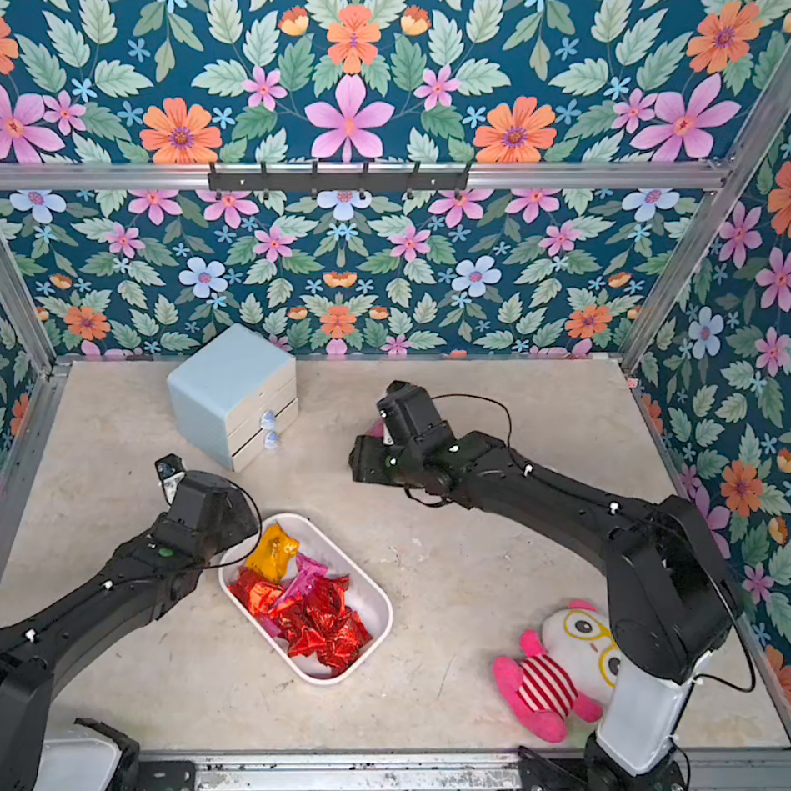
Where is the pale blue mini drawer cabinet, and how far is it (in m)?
(238, 392), 0.978 m
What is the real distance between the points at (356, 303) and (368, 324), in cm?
5.7
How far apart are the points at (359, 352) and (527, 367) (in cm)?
33.8
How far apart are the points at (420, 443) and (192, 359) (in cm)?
45.3
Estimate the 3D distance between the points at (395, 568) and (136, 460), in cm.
48.4
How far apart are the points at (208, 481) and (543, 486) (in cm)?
36.4
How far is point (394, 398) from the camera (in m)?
0.746
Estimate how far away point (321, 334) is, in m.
1.217
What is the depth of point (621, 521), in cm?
52.8
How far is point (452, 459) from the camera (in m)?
0.674
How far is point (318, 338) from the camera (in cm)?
123.4
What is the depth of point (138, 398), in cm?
117.0
